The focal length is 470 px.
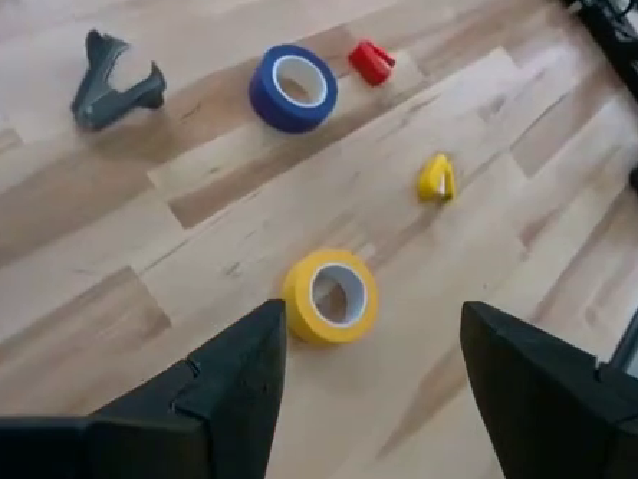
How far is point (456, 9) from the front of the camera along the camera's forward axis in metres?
0.53

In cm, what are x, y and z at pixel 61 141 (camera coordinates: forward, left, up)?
(28.5, 15.6, 5.9)

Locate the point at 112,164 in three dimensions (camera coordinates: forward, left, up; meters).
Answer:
(0.295, 0.129, 0.047)

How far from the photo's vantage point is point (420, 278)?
380mm

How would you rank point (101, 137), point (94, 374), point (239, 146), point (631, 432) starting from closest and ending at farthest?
point (631, 432), point (94, 374), point (101, 137), point (239, 146)

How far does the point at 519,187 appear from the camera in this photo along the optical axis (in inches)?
18.75

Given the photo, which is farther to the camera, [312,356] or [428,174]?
[428,174]

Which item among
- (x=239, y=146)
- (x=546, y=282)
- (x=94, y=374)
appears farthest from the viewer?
(x=546, y=282)

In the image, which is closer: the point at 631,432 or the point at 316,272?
the point at 631,432

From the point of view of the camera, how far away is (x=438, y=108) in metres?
0.46

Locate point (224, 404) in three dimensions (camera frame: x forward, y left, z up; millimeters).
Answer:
(61, 12, -22)

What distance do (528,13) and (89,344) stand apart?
0.63 m

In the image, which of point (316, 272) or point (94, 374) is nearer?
point (94, 374)

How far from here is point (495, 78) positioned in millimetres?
520

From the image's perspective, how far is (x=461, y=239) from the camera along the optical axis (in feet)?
1.36

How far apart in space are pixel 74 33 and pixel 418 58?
31.0 centimetres

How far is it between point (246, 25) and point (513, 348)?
14.41 inches

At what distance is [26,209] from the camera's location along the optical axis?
26.6 centimetres

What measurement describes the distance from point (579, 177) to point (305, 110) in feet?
1.22

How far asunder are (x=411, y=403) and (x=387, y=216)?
0.15 metres

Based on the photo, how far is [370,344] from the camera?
340 millimetres

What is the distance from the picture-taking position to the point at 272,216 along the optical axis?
0.34 meters

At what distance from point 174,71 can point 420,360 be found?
0.28 meters
